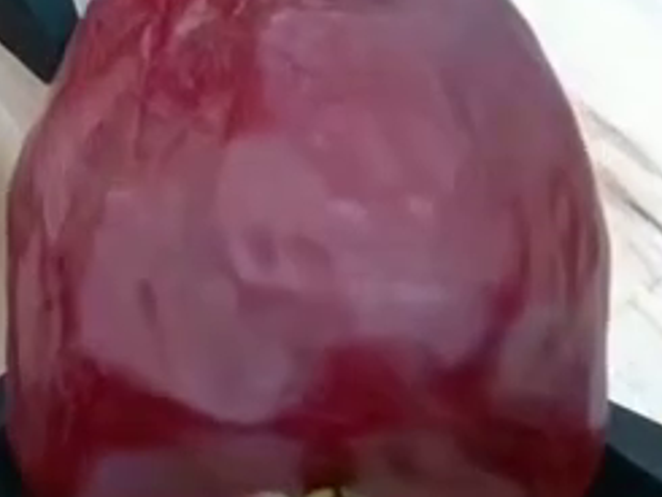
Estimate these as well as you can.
The 3D distance between the spot at pixel 93,136 and the spot at pixel 557,171 comes to 0.042 metres.
The spot at pixel 609,131 has a depth from the camera of 0.164 metres.
From where the picture was taken, the spot at pixel 104,492 is about 0.073 metres away.
